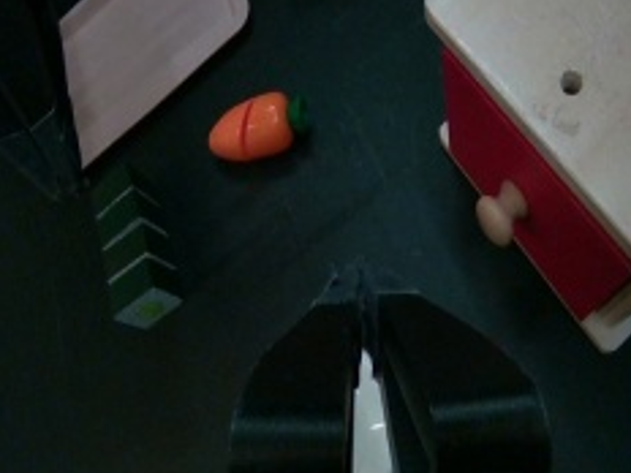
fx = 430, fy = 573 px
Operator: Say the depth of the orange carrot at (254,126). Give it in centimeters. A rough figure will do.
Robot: 33 cm.
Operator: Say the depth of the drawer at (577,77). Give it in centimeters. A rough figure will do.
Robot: 18 cm.
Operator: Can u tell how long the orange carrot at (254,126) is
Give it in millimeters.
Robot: 79 mm.
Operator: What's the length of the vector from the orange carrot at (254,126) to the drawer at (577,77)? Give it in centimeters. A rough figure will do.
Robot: 23 cm.
